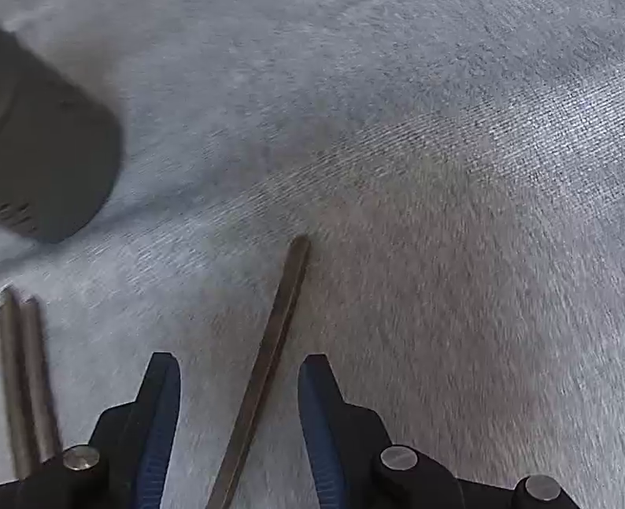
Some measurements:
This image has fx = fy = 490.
hey which is further back, the spot at pixel (x=55, y=473) or the spot at pixel (x=178, y=147)
Format: JSON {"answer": "spot at pixel (x=178, y=147)"}
Quick one: the spot at pixel (x=79, y=225) nearer the lens than the spot at pixel (x=534, y=389)? Format: JSON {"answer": false}
Compare the depth of the spot at pixel (x=138, y=277) and the spot at pixel (x=50, y=46); which is closer to the camera? Format: JSON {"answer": "spot at pixel (x=138, y=277)"}
Estimate the camera's range to the spot at pixel (x=306, y=166). (in cm) A rough figure will do. Format: JSON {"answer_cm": 17}
From the spot at pixel (x=306, y=166), how far is the spot at pixel (x=534, y=389)? (in cm) A rough figure will do. Format: JSON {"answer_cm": 11}
